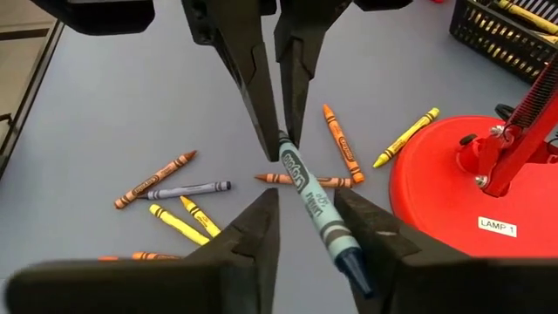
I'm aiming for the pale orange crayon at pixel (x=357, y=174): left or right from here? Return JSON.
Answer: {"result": "right"}
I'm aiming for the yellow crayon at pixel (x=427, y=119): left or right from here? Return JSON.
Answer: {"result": "right"}
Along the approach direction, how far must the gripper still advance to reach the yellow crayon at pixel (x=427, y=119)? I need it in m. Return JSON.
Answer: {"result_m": 0.179}
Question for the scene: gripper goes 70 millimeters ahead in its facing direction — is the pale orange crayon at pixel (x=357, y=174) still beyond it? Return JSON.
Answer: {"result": true}
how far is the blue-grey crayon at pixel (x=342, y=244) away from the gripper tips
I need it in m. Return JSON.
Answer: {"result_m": 0.033}
